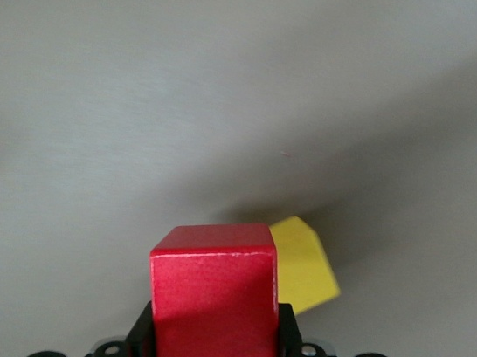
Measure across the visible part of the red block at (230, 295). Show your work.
Real size ≈ 4.9 cm
Edge pixels: (152, 298), (276, 294)
Size in the image = √((276 − 152)² + (298 − 294)²) = 124 px
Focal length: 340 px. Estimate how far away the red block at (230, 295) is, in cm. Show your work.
Depth = focal length × real size / size in the image = 340 × 4.9 / 124 = 13.4 cm
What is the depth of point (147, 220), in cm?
26.6
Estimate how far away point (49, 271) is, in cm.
26.7
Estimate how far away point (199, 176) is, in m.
0.263
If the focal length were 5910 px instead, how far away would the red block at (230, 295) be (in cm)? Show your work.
Depth = focal length × real size / size in the image = 5910 × 4.9 / 124 = 233.5 cm
